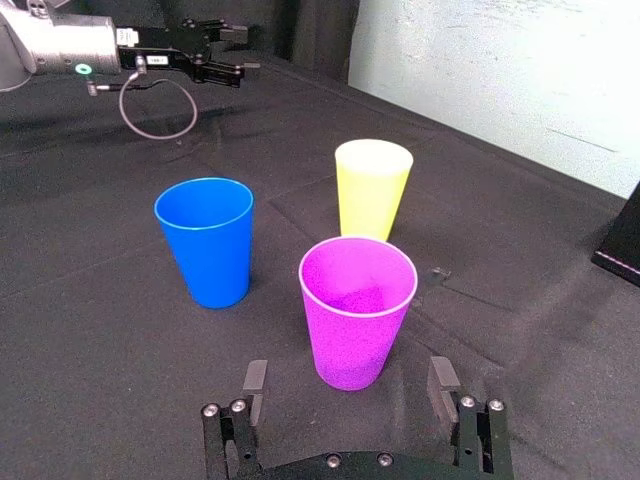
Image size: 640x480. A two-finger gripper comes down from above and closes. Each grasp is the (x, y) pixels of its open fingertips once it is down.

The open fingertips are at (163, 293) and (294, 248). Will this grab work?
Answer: No

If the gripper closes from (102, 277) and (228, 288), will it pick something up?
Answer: No

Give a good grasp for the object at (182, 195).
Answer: [[147, 247], [270, 227]]

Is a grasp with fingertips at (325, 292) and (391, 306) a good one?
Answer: No

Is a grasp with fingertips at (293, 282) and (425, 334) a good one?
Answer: Yes

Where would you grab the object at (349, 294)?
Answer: [[281, 299], [427, 319]]

